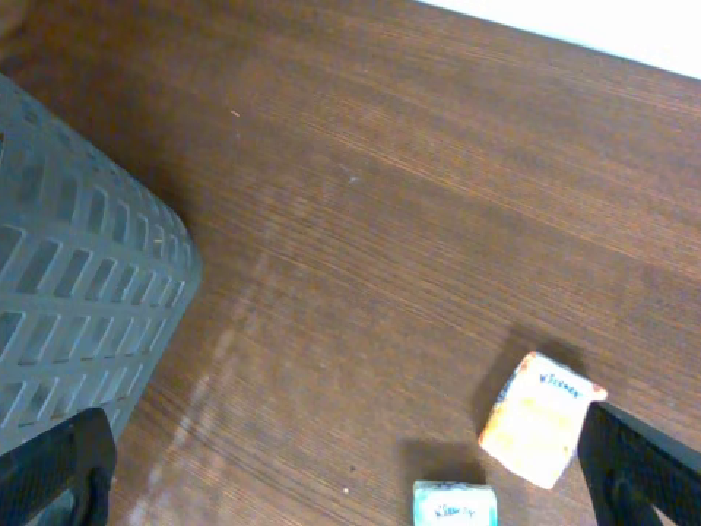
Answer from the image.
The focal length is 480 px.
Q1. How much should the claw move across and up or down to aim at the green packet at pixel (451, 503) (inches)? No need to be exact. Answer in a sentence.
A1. Move 3 in right and 8 in down to align with the green packet at pixel (451, 503).

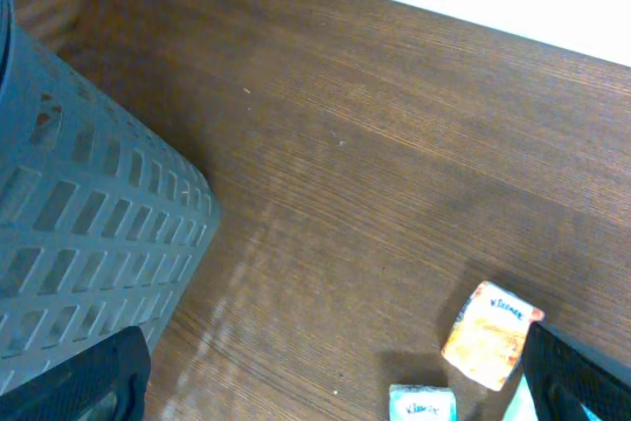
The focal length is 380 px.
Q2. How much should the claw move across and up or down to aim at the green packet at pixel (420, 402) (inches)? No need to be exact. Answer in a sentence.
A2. Move 3 in right and 8 in down to align with the green packet at pixel (420, 402).

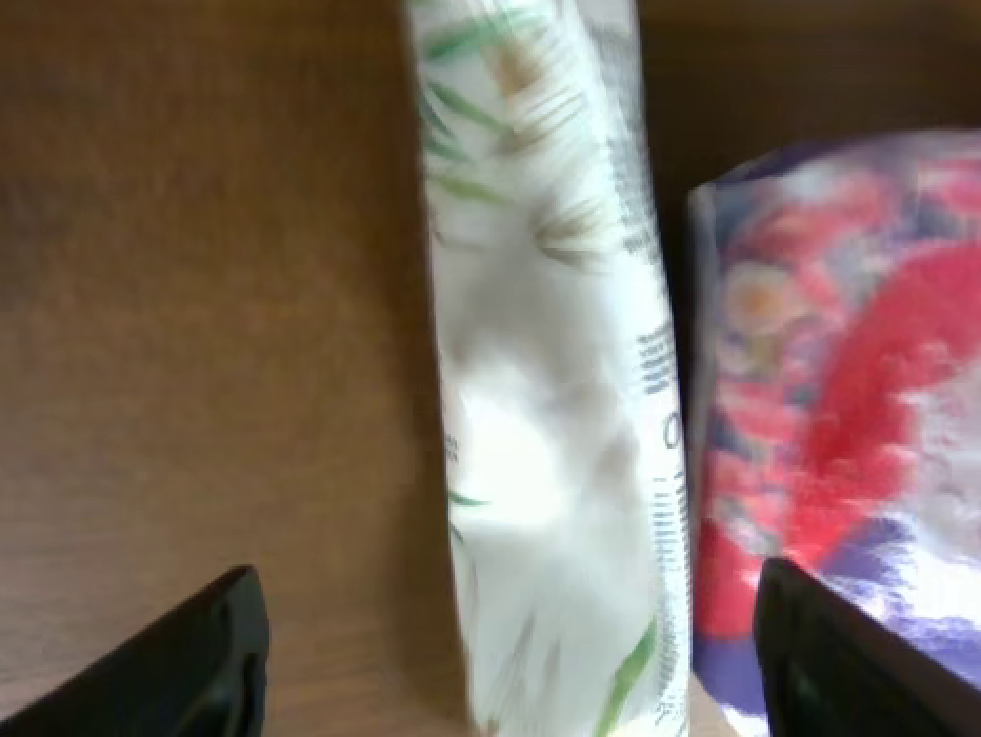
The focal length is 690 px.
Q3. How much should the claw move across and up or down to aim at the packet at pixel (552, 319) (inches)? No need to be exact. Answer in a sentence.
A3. Move 0 in right and 1 in up to align with the packet at pixel (552, 319).

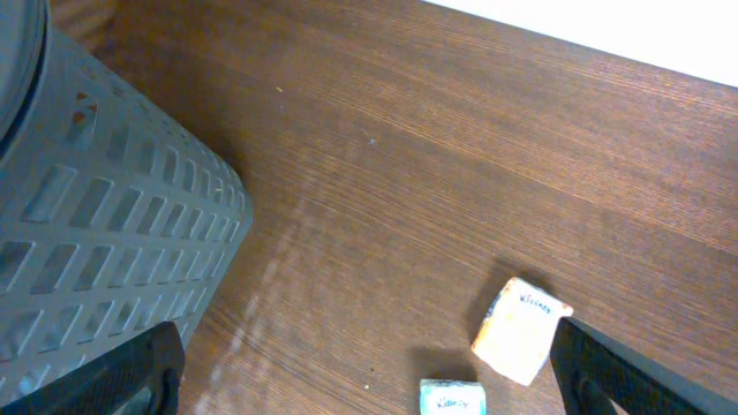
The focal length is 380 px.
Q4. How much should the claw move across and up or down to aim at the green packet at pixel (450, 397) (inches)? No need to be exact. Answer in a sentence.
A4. Move 3 in right and 8 in down to align with the green packet at pixel (450, 397).

